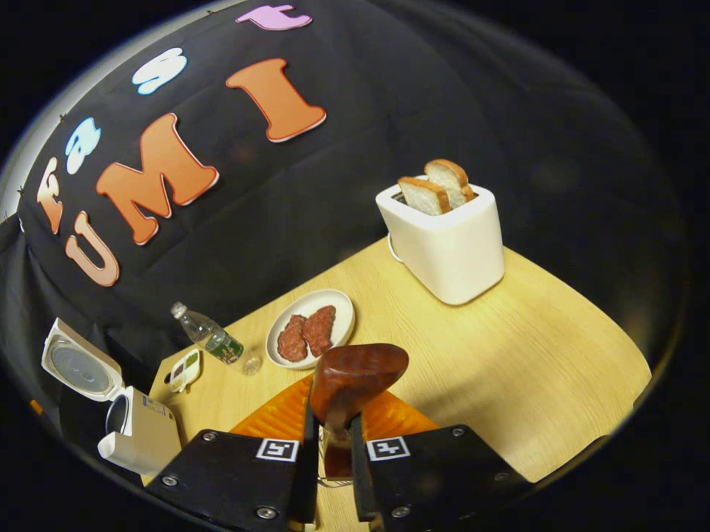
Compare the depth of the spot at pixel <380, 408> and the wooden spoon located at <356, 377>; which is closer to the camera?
the wooden spoon located at <356, 377>
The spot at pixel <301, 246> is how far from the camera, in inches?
~24.5 inches
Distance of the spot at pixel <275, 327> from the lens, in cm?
~46.5 centimeters
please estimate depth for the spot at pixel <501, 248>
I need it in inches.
~10.9 inches
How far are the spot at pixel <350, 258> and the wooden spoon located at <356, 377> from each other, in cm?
~54.1 centimeters
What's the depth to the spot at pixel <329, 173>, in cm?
~54.4 centimeters
